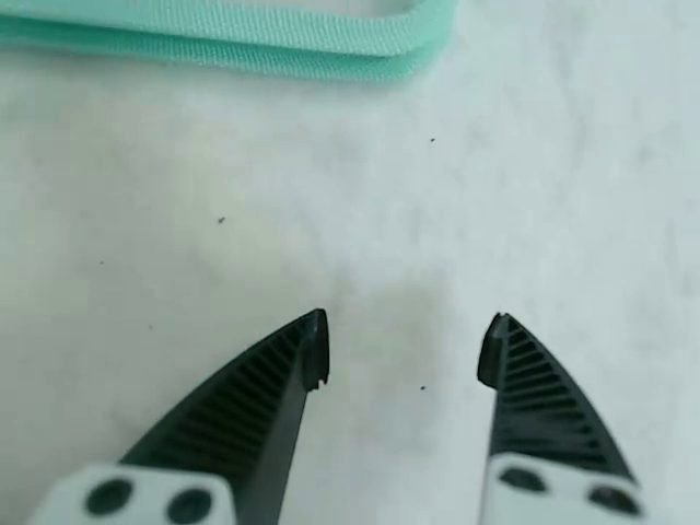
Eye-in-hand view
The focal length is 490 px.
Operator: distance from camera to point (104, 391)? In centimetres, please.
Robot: 17.5 centimetres.
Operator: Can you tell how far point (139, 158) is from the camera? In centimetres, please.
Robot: 17.9 centimetres.
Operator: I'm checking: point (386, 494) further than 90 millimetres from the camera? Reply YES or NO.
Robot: YES.
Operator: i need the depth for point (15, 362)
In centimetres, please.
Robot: 16.9 centimetres.
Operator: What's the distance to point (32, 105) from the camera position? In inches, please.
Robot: 7.1 inches.
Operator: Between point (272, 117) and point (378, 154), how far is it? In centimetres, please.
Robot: 4.3 centimetres.
